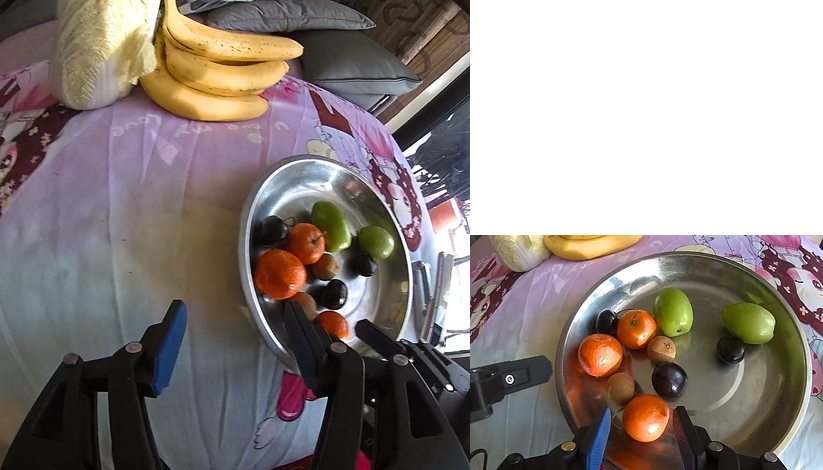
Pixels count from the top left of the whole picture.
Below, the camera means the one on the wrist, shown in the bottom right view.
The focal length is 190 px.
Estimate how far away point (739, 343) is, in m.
0.15
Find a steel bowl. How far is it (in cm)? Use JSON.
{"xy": [774, 439], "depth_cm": 10.8}
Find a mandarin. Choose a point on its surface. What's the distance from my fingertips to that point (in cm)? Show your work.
Where the fingertips would meet: pixel (641, 412), depth ~ 12.9 cm
Mandarin: pixel (646, 417), depth ~ 12.7 cm
Ahead = object depth - fingertip depth = 12.7 - 12.9 = -0.2 cm
Right of the fingertips ~ 0.3 cm
Down from the fingertips ~ 0.2 cm
Straight-line distance = sqrt(ahead**2 + right**2 + down**2) = sqrt((-0.2)**2 + 0.3**2 + 0.2**2) = 0.4 cm
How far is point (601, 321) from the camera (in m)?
0.18
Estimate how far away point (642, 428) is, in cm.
12.6
